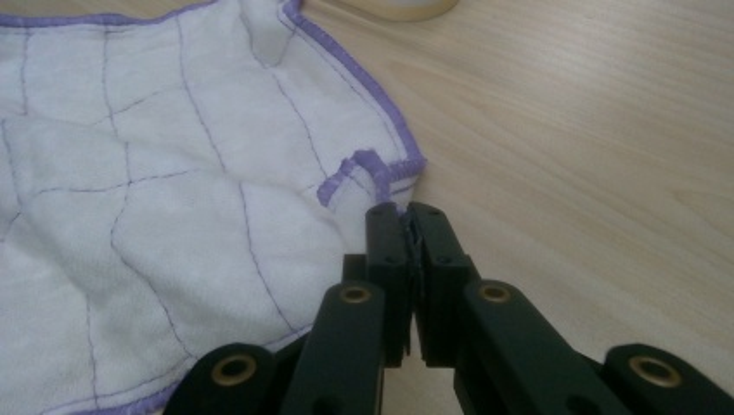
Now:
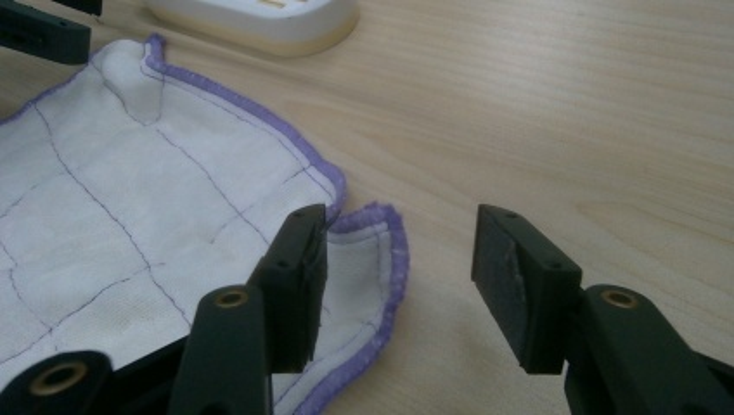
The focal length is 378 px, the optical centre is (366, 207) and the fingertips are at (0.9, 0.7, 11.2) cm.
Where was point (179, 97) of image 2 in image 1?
[303, 51]
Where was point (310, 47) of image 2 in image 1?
[415, 14]
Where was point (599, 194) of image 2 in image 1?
[696, 185]
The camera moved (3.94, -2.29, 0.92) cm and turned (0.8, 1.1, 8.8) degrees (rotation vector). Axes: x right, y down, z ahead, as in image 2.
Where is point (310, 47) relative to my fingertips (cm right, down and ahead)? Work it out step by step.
Match in image 1: (415, 14)
Lens distortion: small
With the camera's turn undone = (415, 14) rotated by (-0.8, -1.1, -8.8) degrees = (378, 16)
Shift in x = 378 − 310 = 68 px
Pixels from centre = 378 − 366 = 12 px
Depth = (focal length × move right − pixels from centre × move ahead) / shift = (378 × 3.94 − 12 × 0.92) / 68 = (1489.32 − 11.04) / 68 = 1478.28 / 68 = 21.7 cm
Right of the camera = (x − centre x) × depth / focal length = (310 − 366) × 21.7 / 378 = -3.2 cm
Down from the camera = (y − centre y) × depth / focal length = (47 − 207) × 21.7 / 378 = -9.2 cm
Offset = (right, down, depth) − fingertips = (-3.2, -9.2, 21.7) − (0.9, 0.7, 11.2) = (-4.1, -9.9, 10.5) cm
Between the fingers? no
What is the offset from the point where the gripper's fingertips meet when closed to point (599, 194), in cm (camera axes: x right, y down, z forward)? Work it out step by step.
Match in image 1: (696, 185)
Lens distortion: small
With the camera's turn undone = (696, 185) rotated by (-0.8, -1.1, -8.8) degrees = (676, 142)
Shift in x = 676 − 599 = 77 px
Pixels from centre = 676 − 366 = 310 px
Depth = (focal length × move right − pixels from centre × move ahead) / shift = (378 × 3.94 − 310 × 0.92) / 77 = (1489.32 − 285.2) / 77 = 1204.12 / 77 = 15.6 cm
Right of the camera = (x − centre x) × depth / focal length = (599 − 366) × 15.6 / 378 = 9.6 cm
Down from the camera = (y − centre y) × depth / focal length = (194 − 207) × 15.6 / 378 = -0.5 cm
Offset = (right, down, depth) − fingertips = (9.6, -0.5, 15.6) − (0.9, 0.7, 11.2) = (8.7, -1.2, 4.4) cm
Between the fingers? no
